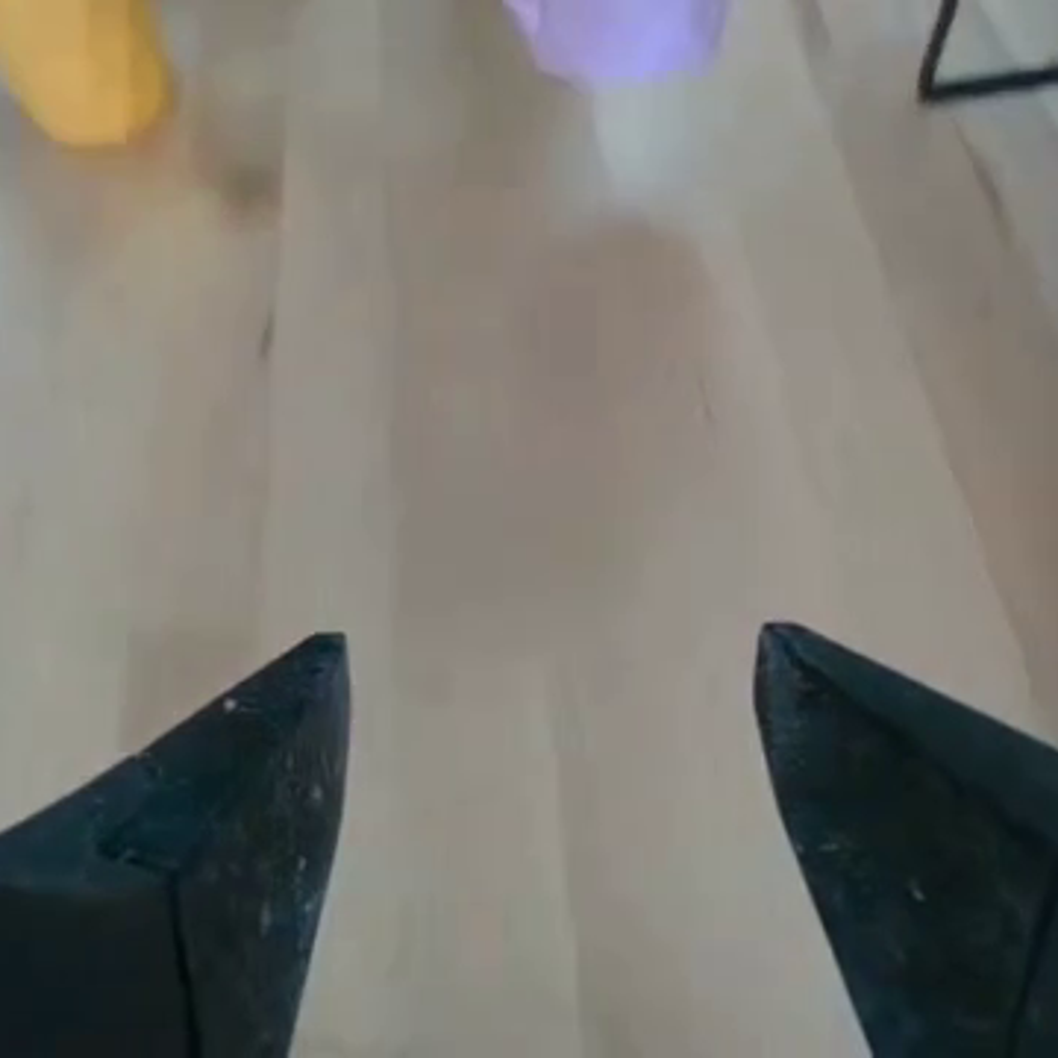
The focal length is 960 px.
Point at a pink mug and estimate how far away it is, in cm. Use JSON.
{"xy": [603, 42], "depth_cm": 32.0}
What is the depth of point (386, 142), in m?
0.428
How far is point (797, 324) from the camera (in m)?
0.348
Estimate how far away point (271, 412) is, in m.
0.364
